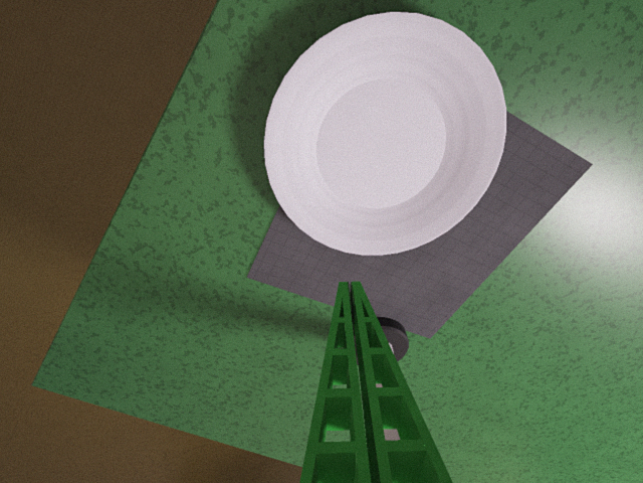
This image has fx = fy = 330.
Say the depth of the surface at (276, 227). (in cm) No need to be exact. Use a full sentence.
Measured from the camera, the surface at (276, 227) is 38 centimetres away.
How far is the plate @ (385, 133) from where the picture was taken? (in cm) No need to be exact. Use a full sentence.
The plate @ (385, 133) sits 32 centimetres from the camera.
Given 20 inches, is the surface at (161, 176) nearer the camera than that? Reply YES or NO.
YES
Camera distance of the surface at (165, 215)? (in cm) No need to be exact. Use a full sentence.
The distance from the camera to the surface at (165, 215) is 37 centimetres.
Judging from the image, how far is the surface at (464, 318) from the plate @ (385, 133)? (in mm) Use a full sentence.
The real-world distance between the surface at (464, 318) and the plate @ (385, 133) is approximately 298 millimetres.
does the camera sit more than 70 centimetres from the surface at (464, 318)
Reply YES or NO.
NO
